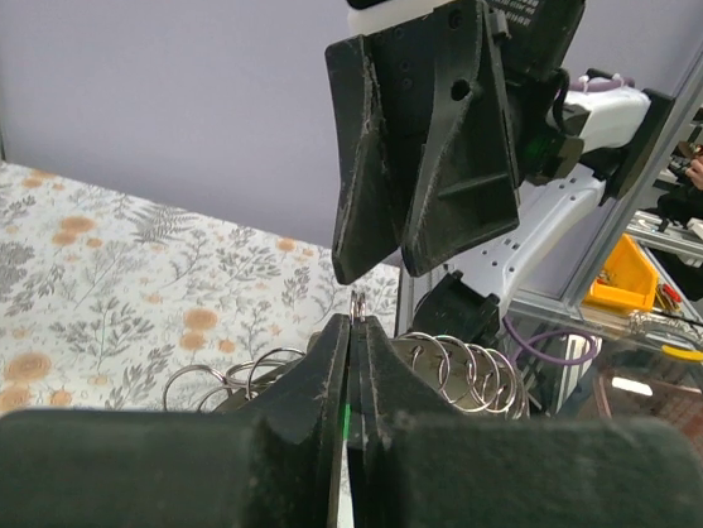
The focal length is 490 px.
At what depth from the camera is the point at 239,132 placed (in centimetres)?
78.4

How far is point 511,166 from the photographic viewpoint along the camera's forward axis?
0.212 metres

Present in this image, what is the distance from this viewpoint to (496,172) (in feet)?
0.689

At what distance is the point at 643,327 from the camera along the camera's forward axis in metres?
0.837

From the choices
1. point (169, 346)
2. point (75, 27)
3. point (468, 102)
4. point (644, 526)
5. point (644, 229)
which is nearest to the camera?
point (644, 526)

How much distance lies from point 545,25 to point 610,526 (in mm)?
294

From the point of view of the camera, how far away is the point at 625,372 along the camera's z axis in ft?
2.435

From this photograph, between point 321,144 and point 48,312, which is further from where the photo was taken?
point 321,144

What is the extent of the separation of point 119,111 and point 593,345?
83.8 cm

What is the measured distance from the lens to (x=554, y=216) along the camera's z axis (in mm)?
515

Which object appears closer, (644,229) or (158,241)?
(158,241)

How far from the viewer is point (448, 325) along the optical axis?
1.634 ft

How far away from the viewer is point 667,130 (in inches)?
26.94

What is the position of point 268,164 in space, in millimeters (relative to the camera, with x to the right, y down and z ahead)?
(-136, -162, 804)

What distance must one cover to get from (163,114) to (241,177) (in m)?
0.155

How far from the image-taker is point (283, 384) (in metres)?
0.091

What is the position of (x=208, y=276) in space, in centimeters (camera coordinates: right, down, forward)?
(-19.6, 1.6, 67.8)

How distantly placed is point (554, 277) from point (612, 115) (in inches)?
17.47

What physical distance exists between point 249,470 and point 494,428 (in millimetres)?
17

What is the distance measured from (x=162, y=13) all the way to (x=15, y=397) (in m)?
0.550

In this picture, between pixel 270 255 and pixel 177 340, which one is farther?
pixel 270 255

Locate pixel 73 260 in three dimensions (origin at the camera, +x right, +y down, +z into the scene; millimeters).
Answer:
(-361, -4, 640)

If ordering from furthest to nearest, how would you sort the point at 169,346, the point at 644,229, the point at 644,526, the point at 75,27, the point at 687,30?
the point at 644,229 → the point at 75,27 → the point at 687,30 → the point at 169,346 → the point at 644,526
